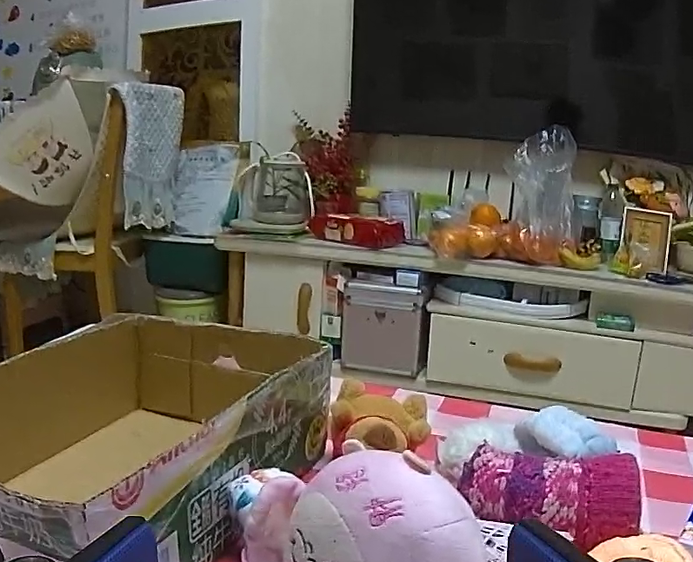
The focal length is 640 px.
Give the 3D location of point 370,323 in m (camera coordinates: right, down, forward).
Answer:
(0.056, 0.098, 1.508)

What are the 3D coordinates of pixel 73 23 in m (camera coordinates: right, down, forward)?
(-0.889, -0.884, 1.907)

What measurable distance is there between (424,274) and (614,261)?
44.6 cm

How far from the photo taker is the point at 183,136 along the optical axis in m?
2.004

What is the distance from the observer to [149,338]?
477 millimetres

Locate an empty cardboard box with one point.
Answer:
[83, 439]

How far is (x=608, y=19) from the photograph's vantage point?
147.0 centimetres

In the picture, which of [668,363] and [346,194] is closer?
[668,363]

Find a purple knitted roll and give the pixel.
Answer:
[555,486]

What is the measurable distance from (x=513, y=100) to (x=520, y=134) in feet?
0.296

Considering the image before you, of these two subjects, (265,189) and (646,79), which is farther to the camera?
(265,189)

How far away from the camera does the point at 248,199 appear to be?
174.6 centimetres

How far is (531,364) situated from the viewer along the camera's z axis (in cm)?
139.5

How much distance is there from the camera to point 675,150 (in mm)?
1462

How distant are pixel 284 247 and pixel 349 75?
0.569 meters

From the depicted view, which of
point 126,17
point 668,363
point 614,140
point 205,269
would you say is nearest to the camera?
point 668,363

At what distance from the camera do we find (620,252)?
1417mm

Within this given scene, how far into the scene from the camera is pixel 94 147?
63.70 inches

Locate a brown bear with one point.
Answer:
(376,421)

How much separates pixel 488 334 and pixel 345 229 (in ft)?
1.365
